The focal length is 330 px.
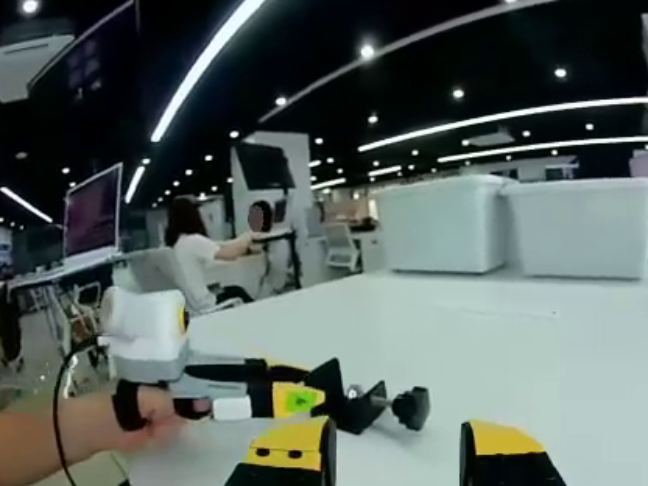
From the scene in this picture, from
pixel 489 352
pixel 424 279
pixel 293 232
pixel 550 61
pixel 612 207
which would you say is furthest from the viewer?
pixel 550 61

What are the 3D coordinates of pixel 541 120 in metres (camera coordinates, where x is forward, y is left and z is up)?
(4.421, -3.547, 2.193)

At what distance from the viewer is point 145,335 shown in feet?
0.743

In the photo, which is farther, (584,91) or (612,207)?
(584,91)

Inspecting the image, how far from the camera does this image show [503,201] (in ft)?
2.784

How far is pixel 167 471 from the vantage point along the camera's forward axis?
210mm

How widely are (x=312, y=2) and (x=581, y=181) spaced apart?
9.709 feet

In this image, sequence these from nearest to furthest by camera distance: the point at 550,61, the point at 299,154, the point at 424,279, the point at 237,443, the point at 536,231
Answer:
the point at 237,443, the point at 536,231, the point at 424,279, the point at 550,61, the point at 299,154

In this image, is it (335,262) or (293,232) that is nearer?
(293,232)

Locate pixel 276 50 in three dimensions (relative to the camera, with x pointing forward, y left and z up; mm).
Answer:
(3259, 648, 2156)

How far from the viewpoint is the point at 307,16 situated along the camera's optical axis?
2.704m

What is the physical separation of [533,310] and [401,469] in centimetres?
42.5

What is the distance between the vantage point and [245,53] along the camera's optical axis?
325.0 cm

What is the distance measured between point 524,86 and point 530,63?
0.667m

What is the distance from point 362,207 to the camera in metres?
4.552

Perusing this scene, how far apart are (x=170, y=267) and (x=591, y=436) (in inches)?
70.24

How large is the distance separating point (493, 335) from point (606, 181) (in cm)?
47.1

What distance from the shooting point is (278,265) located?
2561 millimetres

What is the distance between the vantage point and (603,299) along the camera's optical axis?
1.438ft

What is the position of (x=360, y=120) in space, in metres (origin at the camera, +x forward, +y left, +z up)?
(5.281, -0.546, 2.070)

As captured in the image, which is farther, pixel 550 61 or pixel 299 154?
pixel 299 154

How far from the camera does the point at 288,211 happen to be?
7.596 ft

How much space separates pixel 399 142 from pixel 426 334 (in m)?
5.163
